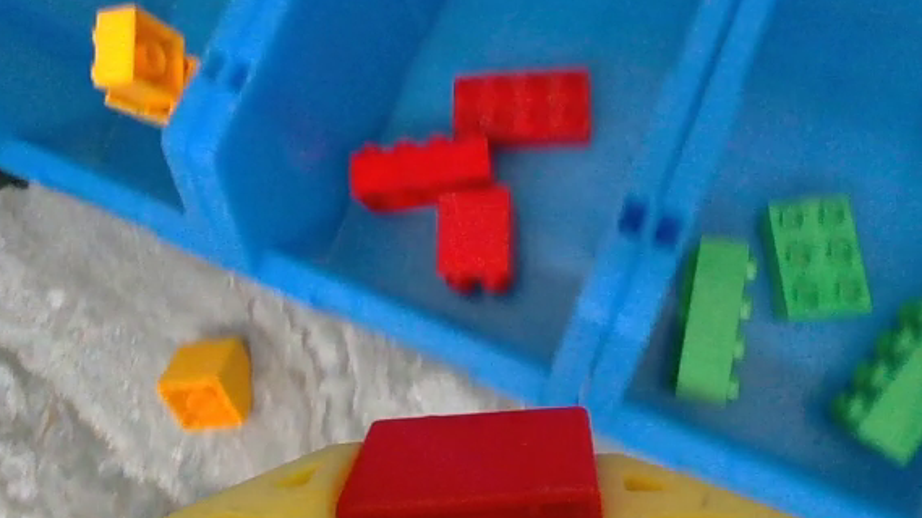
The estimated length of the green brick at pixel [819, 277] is 4.9 cm.
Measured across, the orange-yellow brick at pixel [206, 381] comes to 4.0 cm.
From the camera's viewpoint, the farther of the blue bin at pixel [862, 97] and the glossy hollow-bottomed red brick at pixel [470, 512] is the blue bin.
